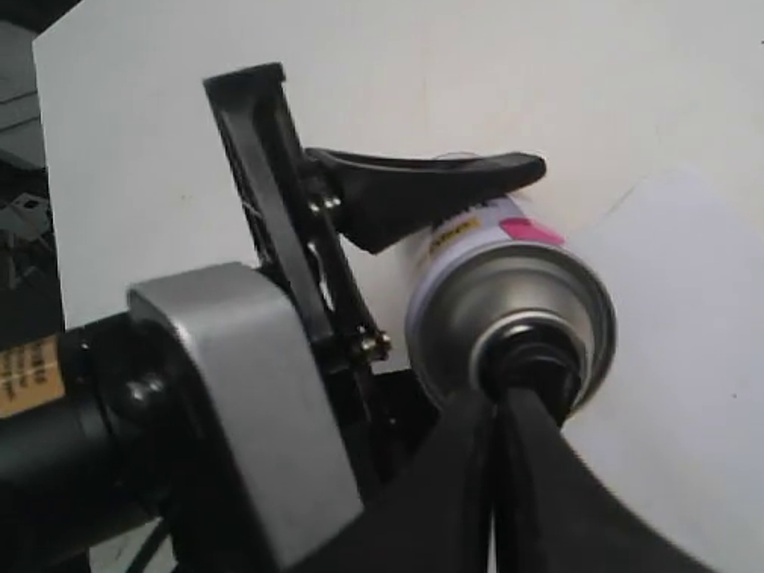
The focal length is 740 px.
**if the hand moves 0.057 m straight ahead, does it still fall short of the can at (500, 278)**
Yes.

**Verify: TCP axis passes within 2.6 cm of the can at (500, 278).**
Yes.

